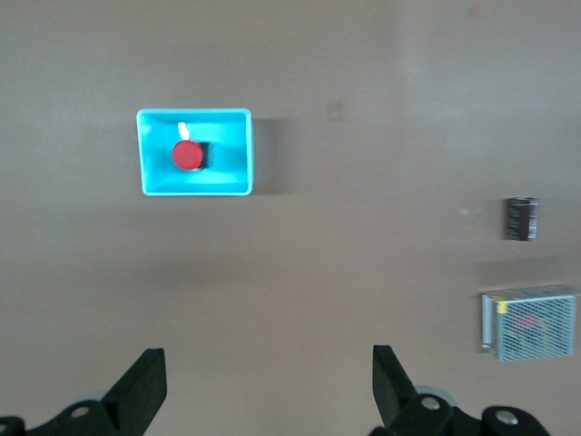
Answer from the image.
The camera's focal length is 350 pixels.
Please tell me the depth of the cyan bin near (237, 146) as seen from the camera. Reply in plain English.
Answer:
The range from the camera to the cyan bin near (237, 146) is 51.7 cm.
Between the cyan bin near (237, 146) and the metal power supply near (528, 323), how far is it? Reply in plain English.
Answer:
The segment joining the metal power supply near (528, 323) and the cyan bin near (237, 146) has a length of 51.0 cm.
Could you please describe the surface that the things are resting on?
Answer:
They are resting on a plain, smooth, greyish-beige surface.
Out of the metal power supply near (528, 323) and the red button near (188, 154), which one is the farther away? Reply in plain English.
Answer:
Of the pair the metal power supply near (528, 323) and the red button near (188, 154), the one farther out is the metal power supply.
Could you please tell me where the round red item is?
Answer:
It is inside the bright blue container.
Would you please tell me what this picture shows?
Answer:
Seen from above, a plain surface holds a bright blue container with a round red item in it, a small dark object and a silvery box with a mesh-like side, with two black gripper fingers at the bottom edge.
